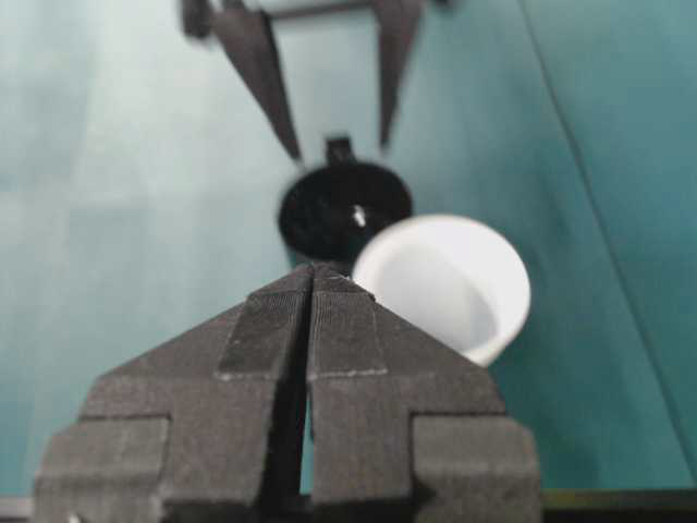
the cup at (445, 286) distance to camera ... 38 centimetres
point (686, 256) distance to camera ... 40 centimetres
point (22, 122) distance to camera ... 54 centimetres
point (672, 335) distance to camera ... 38 centimetres
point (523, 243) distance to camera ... 42 centimetres
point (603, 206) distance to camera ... 43 centimetres
